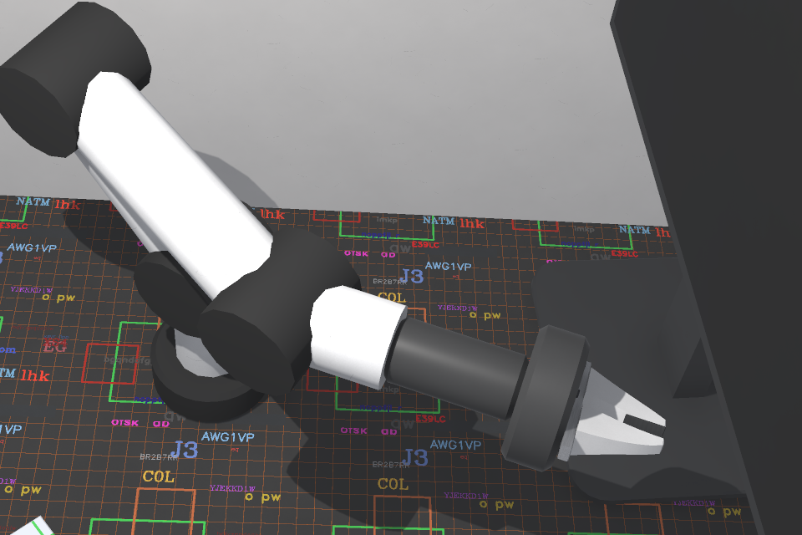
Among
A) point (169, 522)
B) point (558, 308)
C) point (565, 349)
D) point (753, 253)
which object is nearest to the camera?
point (565, 349)

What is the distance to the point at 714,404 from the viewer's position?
3.306 feet

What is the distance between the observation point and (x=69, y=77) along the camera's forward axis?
788mm

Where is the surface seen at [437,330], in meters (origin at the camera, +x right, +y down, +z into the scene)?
(0.021, 0.036, 0.758)

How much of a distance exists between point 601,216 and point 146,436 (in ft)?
1.903

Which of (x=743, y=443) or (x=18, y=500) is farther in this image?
(x=18, y=500)

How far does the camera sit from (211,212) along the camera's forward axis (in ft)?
2.527

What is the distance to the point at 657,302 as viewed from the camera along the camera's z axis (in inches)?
41.88

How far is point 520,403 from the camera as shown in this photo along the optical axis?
722mm

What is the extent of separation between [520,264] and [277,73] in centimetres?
28.9

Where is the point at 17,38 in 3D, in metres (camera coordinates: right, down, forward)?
(-0.335, -0.200, 1.152)

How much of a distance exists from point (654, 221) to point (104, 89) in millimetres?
717

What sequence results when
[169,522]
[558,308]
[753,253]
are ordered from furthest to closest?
[558,308] > [169,522] > [753,253]

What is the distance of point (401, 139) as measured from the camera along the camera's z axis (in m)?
1.257

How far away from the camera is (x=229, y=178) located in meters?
1.299

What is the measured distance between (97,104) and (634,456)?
18.26 inches

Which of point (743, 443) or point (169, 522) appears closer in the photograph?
point (743, 443)

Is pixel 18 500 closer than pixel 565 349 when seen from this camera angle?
No

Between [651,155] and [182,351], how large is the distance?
38.4cm

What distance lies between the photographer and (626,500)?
95.3 cm

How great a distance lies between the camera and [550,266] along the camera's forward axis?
1.077m

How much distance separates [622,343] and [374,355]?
0.347m

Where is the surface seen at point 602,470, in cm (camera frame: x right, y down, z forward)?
(14.8, 14.8, 96.3)
